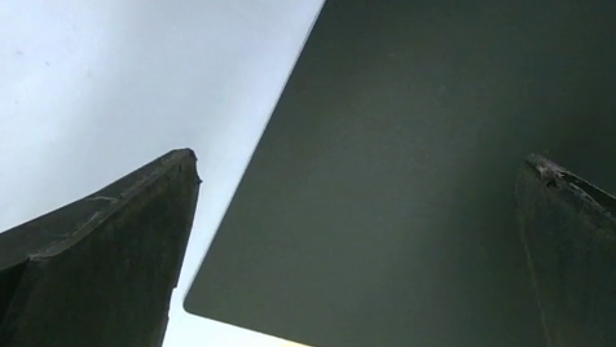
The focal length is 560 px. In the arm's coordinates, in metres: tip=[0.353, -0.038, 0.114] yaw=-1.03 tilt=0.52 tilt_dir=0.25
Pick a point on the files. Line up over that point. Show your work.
Files: pixel (52, 44)
Where the gripper would land: (314, 56)
Error right in the image ≈ -0.106 m
Error up in the image ≈ 0.010 m
Image right, in the arm's axes = (cos(yaw), sin(yaw)) = (cos(-1.03), sin(-1.03)) = (0.515, -0.857)
Image up, in the arm's axes = (-sin(yaw), cos(yaw)) = (0.857, 0.515)
Move = error right × image right + error up × image up = -0.106 × (0.515, -0.857) + 0.010 × (0.857, 0.515) = (-0.046, 0.096) m
New position = tip + move = (0.353, -0.038) + (-0.046, 0.096) = (0.307, 0.058) m
Length of the move = √((-0.046)² + 0.096²) = 0.106 m
Lined up before moving (within 0.02 m)? 0.106 ≥ 0.02, so no
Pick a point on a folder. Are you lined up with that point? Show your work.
Folder: pixel (570, 18)
Where the gripper would land: (314, 56)
Error right in the image ≈ 0.115 m
Error up in the image ≈ 0.014 m
Image right, in the arm's axes = (cos(yaw), sin(yaw)) = (cos(-1.03), sin(-1.03)) = (0.515, -0.857)
Image up, in the arm's axes = (-sin(yaw), cos(yaw)) = (0.857, 0.515)
Move = error right × image right + error up × image up = 0.115 × (0.515, -0.857) + 0.014 × (0.857, 0.515) = (0.071, -0.091) m
New position = tip + move = (0.353, -0.038) + (0.071, -0.091) = (0.424, -0.129) m
Length of the move = √(0.071² + (-0.091)²) = 0.115 m
Lined up (within 0.02 m)? 0.115 ≥ 0.02, so no
